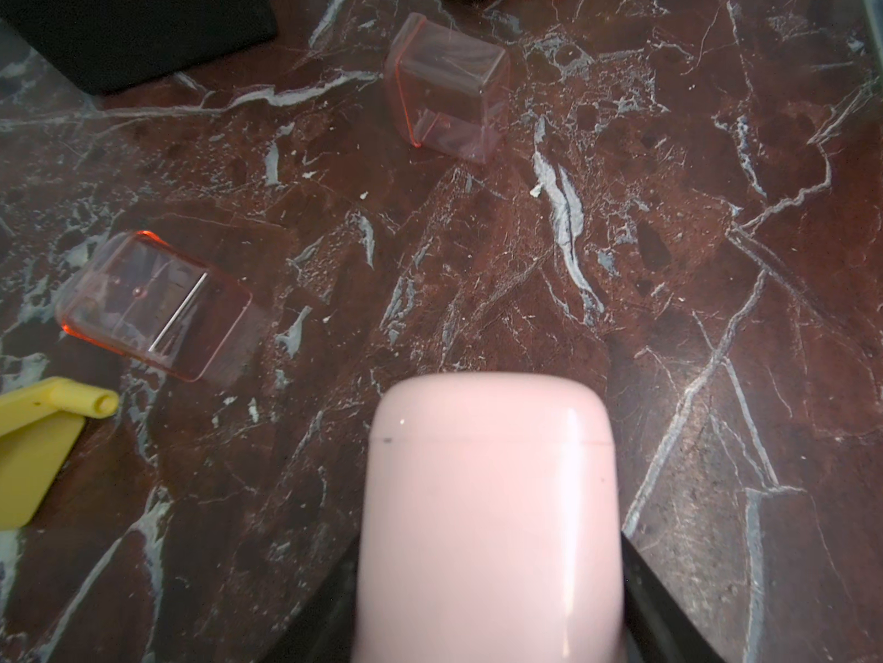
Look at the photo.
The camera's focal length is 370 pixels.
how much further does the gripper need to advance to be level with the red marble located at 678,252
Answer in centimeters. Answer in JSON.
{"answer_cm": 12.7}

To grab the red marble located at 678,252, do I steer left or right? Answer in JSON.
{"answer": "right"}

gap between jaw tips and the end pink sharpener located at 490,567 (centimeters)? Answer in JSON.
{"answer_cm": 3.4}

